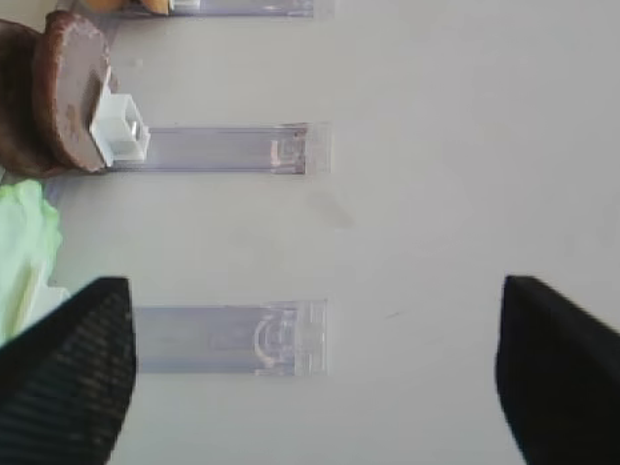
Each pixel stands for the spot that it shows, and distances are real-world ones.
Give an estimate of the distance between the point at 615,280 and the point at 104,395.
Measured point to point, the point at 615,280 and the point at 104,395 are 27.0 centimeters apart.

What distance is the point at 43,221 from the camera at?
The camera sees the point at 43,221 at a depth of 28.5 centimeters.

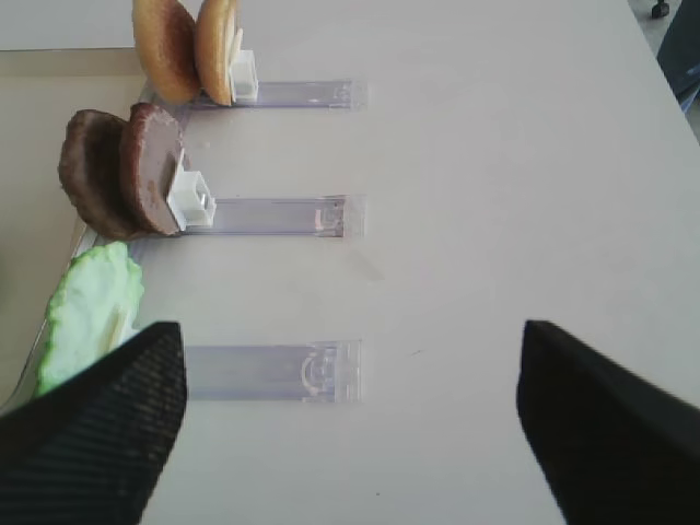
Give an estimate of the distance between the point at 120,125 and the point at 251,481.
Measured point to point, the point at 120,125 and the point at 251,481 are 20.7 centimeters apart.

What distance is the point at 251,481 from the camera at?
The camera sees the point at 251,481 at a depth of 25.7 centimeters.

